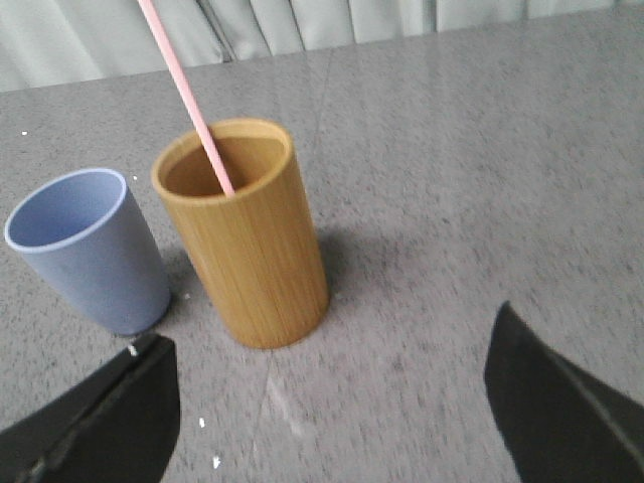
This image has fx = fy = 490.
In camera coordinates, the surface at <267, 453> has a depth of 28.7 centimetres.
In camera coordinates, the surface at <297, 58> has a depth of 67.8 centimetres.
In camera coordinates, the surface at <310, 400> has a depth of 30.6 centimetres.
